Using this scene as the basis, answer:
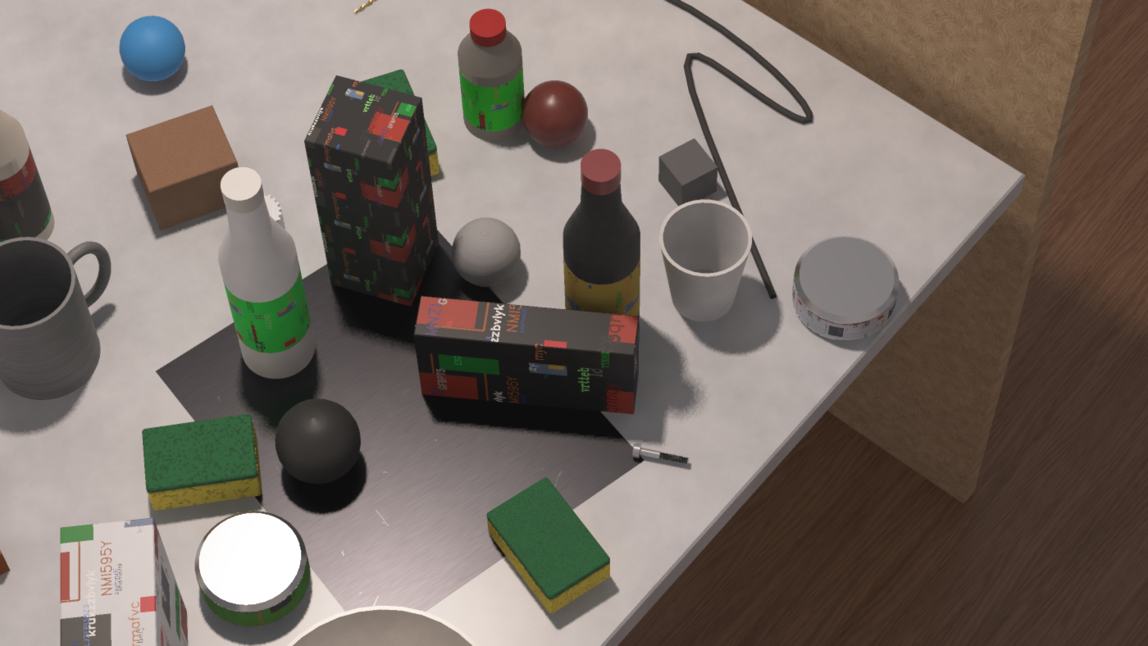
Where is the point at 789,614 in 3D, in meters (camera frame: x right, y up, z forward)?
(0.224, -0.304, 2.535)

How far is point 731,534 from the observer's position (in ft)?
8.48

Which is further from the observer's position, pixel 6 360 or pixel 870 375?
pixel 870 375

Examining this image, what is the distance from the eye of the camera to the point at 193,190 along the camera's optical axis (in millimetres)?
2024

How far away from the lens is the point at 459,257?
6.498ft

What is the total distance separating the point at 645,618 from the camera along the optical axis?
2536 millimetres

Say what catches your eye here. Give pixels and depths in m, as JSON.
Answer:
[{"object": "ball", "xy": [152, 48], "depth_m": 2.090}, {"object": "can", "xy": [845, 288], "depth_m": 1.967}]

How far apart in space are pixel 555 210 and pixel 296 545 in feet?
1.27

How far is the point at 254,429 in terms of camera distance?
1927 mm

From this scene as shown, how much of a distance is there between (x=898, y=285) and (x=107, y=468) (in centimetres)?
65.1

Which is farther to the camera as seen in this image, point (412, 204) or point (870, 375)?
point (870, 375)

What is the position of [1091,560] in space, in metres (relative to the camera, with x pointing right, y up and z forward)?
(0.544, -0.250, 2.562)

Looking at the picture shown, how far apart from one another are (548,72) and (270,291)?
0.39 m

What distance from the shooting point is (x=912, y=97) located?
7.029 feet

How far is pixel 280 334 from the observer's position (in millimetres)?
1917

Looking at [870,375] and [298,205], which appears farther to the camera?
[870,375]

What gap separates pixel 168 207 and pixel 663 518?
1.624 ft

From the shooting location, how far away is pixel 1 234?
2017 millimetres
